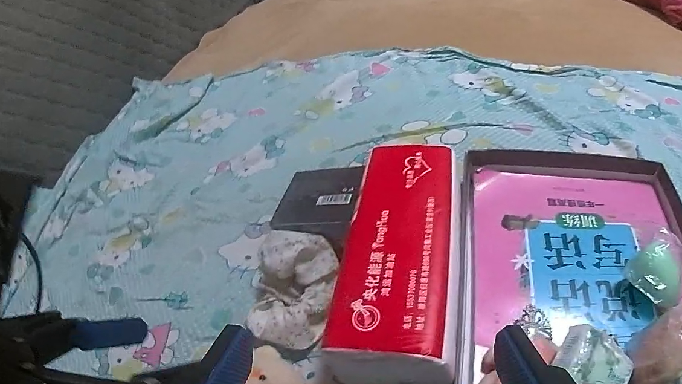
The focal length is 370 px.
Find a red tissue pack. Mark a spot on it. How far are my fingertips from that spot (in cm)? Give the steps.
Where the fingertips would meet: pixel (380, 333), depth ≈ 12.9 cm
Red tissue pack: pixel (391, 322), depth ≈ 20.5 cm
Forward = object depth − fingertip depth = 20.5 − 12.9 = 7.6 cm
Right of the fingertips ≈ 0.7 cm
Down from the fingertips ≈ 1.5 cm
Distance = √(forward² + right² + down²) = √(7.6² + 0.7² + 1.5²) = 7.8 cm
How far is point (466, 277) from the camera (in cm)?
29.9
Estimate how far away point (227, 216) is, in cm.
41.1
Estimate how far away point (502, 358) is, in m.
0.107
